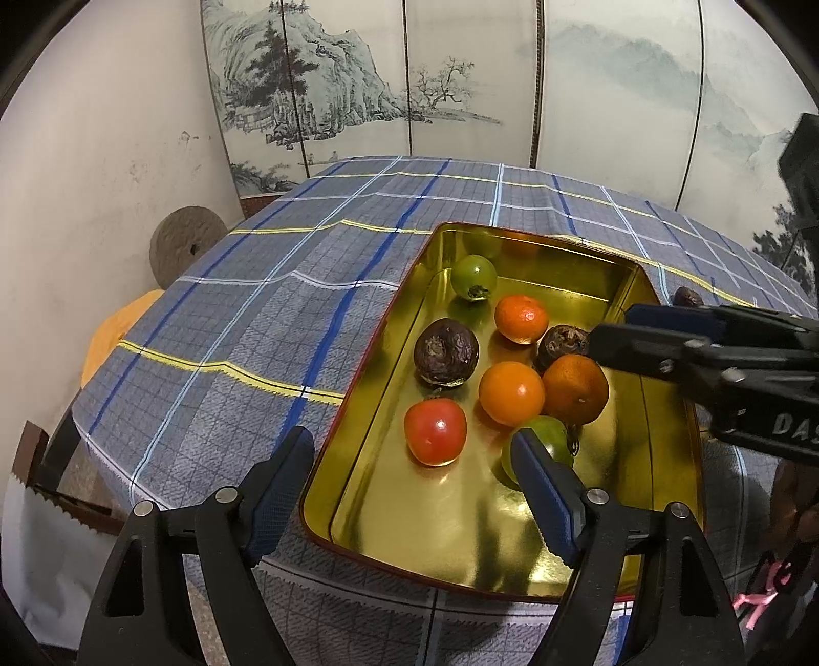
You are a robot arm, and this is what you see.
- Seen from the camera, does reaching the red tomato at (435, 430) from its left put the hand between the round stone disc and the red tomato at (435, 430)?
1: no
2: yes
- 2: yes
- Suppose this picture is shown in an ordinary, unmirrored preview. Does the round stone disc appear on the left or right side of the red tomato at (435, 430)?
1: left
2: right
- 1: left
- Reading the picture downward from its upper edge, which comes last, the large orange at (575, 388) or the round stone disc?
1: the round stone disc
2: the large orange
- 2: the large orange
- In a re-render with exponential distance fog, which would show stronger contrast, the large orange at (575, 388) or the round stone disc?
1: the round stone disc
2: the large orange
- 2: the large orange
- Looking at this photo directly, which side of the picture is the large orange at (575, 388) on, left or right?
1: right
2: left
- 1: right
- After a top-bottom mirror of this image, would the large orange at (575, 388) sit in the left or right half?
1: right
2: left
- 1: right
